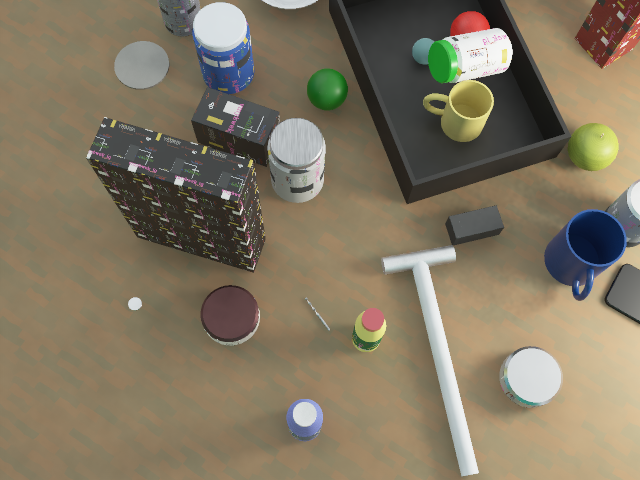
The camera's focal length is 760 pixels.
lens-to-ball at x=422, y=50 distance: 49.2 inches.
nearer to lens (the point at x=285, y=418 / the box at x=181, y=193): The box at x=181, y=193.
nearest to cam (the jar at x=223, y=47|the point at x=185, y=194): The point at x=185, y=194.
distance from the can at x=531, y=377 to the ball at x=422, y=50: 21.6 inches.
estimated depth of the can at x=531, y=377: 42.8 inches.
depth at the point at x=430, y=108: 48.3 inches.
